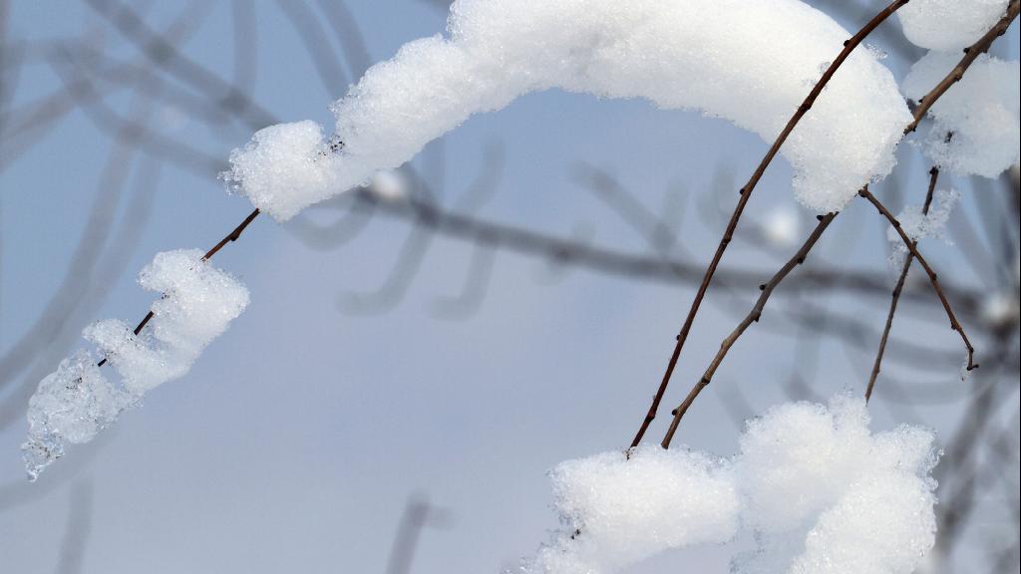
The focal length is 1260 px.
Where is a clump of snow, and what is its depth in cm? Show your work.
Position in the image: (132, 354)
Edge pixels: (26, 453), (223, 272)
Size in pixels = sqrt((223 - 26)^2 + (453 - 272)^2) = 268 px
Physical size: about 7.5 cm
Depth = focal length * physical size / size in pixels = 1260 * 7.5 / 268 = 35.3 cm
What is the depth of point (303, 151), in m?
0.35
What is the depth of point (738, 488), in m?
0.33
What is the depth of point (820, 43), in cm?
36.1
